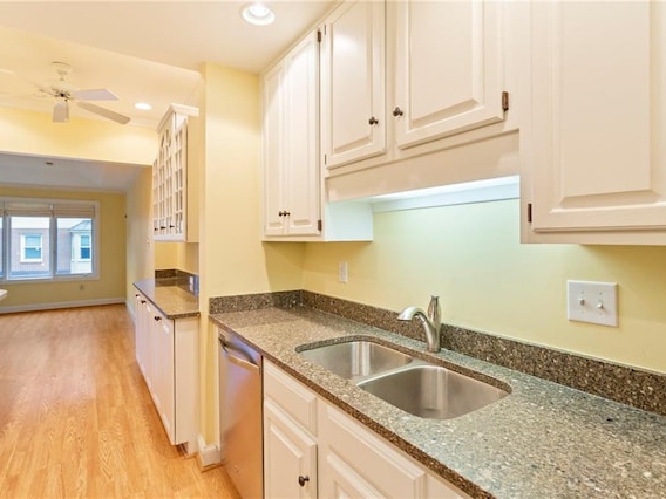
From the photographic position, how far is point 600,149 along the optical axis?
77 centimetres

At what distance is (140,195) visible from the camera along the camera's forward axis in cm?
533

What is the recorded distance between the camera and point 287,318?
1968 millimetres

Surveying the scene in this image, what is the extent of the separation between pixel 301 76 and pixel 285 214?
0.68m

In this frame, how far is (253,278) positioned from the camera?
2.18m

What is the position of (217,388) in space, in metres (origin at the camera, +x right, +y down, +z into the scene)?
(-0.66, 0.79, 2.04)

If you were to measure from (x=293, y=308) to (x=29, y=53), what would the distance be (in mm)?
2511

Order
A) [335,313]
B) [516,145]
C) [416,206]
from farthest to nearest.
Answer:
[335,313]
[416,206]
[516,145]

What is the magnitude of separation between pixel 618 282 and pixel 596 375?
266 mm

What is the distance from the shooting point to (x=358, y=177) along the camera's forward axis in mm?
1461

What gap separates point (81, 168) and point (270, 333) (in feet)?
16.8

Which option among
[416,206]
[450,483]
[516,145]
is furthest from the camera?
[416,206]

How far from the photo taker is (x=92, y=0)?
4.88 feet

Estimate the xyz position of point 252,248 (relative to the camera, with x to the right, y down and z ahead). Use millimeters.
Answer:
(-488, -4, 2165)

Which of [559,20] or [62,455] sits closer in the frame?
[559,20]

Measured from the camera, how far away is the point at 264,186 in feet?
6.84

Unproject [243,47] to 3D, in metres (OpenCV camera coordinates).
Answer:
(-0.47, -1.05, 1.86)

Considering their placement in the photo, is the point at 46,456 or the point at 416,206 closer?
the point at 416,206

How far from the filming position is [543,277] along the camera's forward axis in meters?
1.16

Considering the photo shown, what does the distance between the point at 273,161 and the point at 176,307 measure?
1.10m

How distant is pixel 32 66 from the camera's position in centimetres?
260

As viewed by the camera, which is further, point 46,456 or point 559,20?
point 46,456

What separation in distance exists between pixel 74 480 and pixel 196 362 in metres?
0.89
